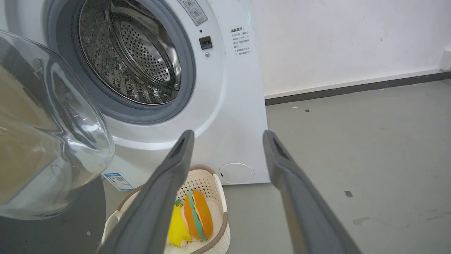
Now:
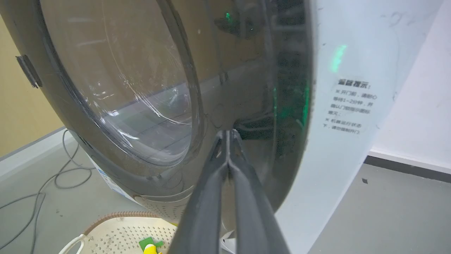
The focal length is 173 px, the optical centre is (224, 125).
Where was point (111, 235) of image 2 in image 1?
hidden
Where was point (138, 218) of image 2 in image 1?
hidden
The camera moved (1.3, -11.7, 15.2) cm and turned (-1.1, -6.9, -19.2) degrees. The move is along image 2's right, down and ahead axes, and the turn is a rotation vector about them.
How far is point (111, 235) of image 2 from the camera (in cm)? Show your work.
Same point in image 1: hidden, so can't triangulate
Depth by eye ~ 41.0 cm
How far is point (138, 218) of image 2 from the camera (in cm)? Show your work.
Same point in image 1: hidden, so can't triangulate
Depth by eye ~ 40.5 cm
